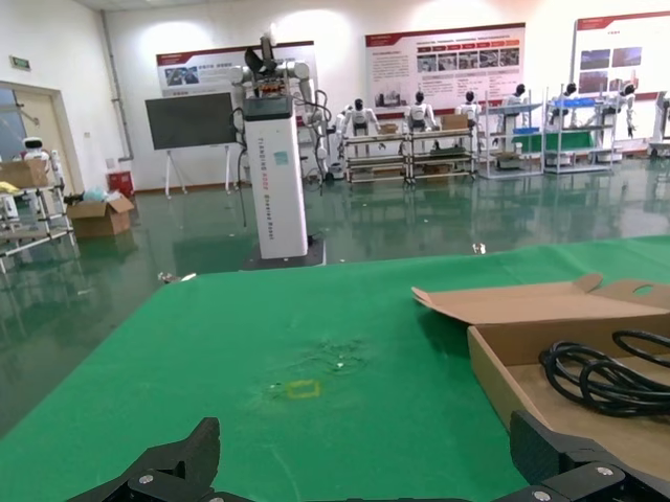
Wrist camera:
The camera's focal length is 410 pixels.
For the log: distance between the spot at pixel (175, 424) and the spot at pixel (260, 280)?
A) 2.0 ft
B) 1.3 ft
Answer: B
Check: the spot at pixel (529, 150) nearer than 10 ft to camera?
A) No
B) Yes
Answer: A
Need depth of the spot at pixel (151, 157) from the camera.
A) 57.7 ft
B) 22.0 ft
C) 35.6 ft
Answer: B
